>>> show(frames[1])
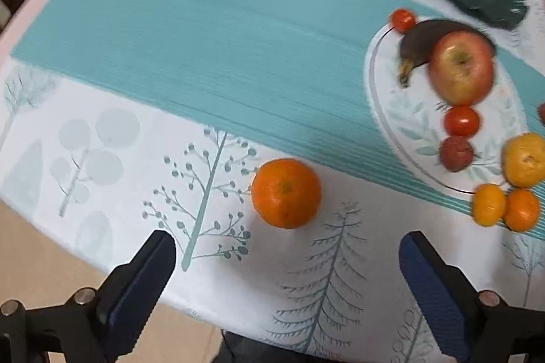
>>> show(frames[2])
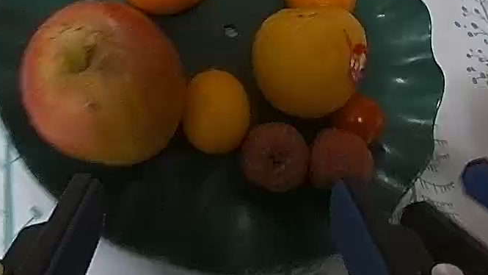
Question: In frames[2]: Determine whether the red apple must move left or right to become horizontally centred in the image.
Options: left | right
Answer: right

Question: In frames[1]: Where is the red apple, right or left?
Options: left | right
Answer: right

